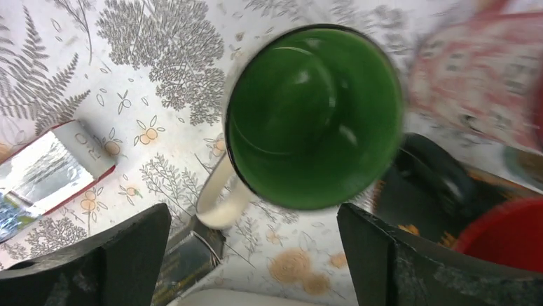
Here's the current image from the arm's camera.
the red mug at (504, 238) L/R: right
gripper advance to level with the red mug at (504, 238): 1 cm
